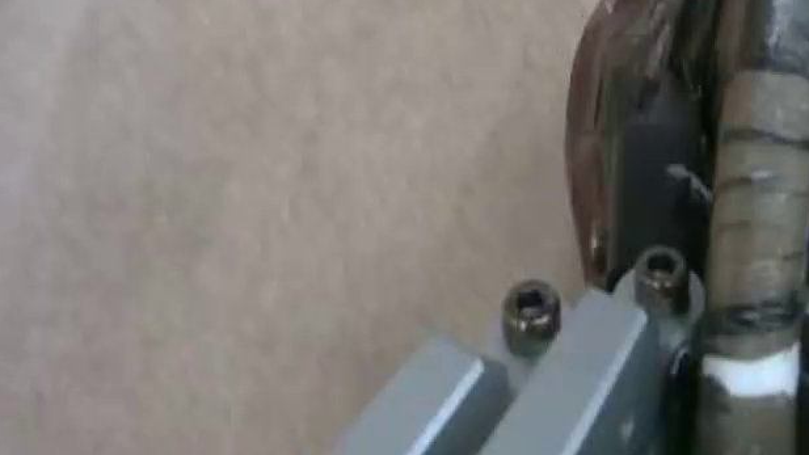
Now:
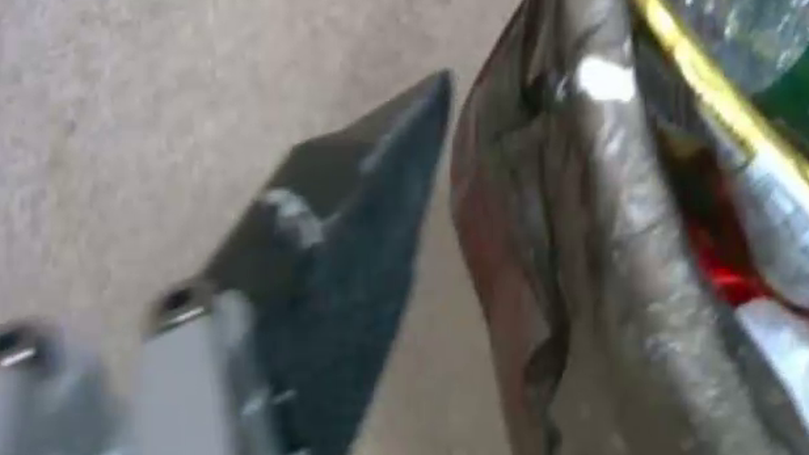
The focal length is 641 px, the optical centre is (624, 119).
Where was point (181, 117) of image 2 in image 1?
[392, 116]
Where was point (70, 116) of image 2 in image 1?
[312, 126]
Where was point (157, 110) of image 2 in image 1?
[374, 113]
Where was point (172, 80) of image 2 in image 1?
[383, 87]
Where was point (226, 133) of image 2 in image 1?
[427, 124]
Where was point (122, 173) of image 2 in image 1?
[353, 167]
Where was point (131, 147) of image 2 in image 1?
[358, 145]
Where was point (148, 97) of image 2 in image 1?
[367, 104]
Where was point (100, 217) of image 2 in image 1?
[340, 203]
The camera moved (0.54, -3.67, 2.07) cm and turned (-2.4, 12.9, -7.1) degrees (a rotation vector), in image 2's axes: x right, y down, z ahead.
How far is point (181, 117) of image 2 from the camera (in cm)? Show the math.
In image 1: (392, 116)
Lens distortion: small
Without the rotation = (392, 116) rotated by (2.4, -12.9, 7.1) degrees = (215, 45)
Shift in y = 45 − 117 = -72 px
Pixels from centre = 45 − 119 = -74 px
Depth = (focal length × move down − pixels from centre × move ahead) ÷ shift = (641 × (-3.67) − (-74) × 2.07) ÷ (-72) = (-2352.47 − (-153.18)) ÷ (-72) = -2199.29 ÷ (-72) = 30.5 cm
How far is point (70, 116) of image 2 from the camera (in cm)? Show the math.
In image 1: (312, 126)
Lens distortion: small, but non-square pixels can throw off triangulation
Estimated depth ≈ 29.7 cm
